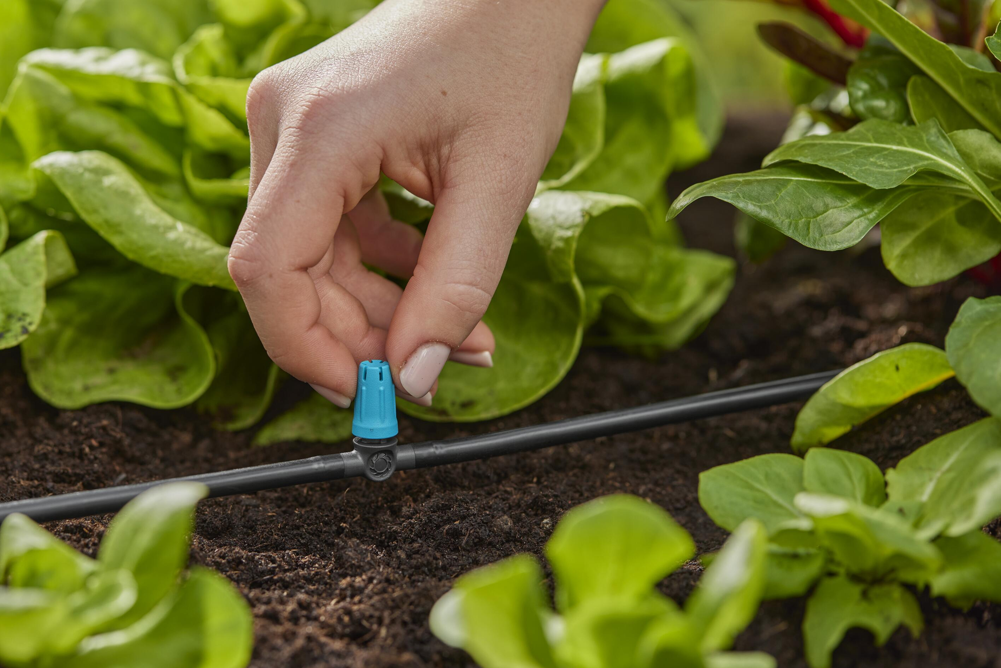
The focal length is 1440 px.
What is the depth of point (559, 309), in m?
0.530
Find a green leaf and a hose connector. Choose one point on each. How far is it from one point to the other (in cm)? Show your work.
Green leaf: at (804, 203), depth ≈ 43.5 cm
Hose connector: at (375, 420), depth ≈ 43.1 cm
Offset across the image ≈ 14.5 cm
Depth offset = 43.5 - 43.1 = 0.4 cm
Distance = sqrt(offset across the image^2 + depth offset^2) = sqrt(14.5^2 + 0.4^2) = 14.5 cm
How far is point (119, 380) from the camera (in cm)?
51.1
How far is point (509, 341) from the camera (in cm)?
53.0
